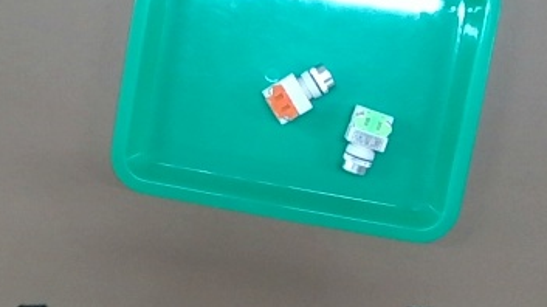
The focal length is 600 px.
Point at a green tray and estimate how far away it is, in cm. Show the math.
Location: (242, 5)
Opposite edges: (129, 47), (479, 109)
Apparent size = √((479 − 129)² + (109 − 47)²) = 355 px
Real size ≈ 32.9 cm
Distance = focal length × real size / apparent size = 600 × 32.9 / 355 = 55.6 cm
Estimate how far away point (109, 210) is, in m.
0.60
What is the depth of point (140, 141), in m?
0.58
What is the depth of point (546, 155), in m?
0.58
